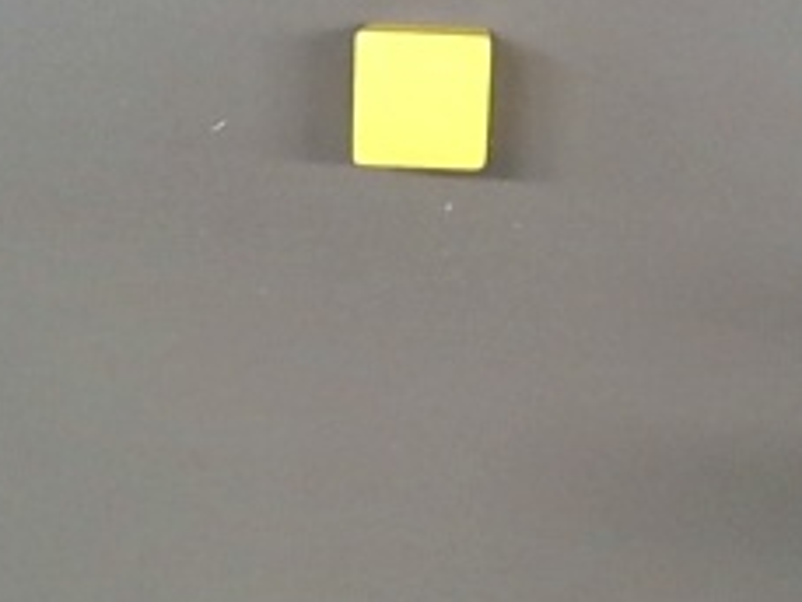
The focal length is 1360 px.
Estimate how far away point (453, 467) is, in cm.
58.3
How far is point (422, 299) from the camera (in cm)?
56.9
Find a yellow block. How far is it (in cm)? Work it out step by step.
Location: (418, 75)
Endpoints: (423, 29), (423, 169)
Size in pixels = 169 - 29 = 140 px
Physical size: about 5.2 cm
Distance = focal length * physical size / size in pixels = 1360 * 5.2 / 140 = 50.5 cm
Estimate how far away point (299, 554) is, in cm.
59.3
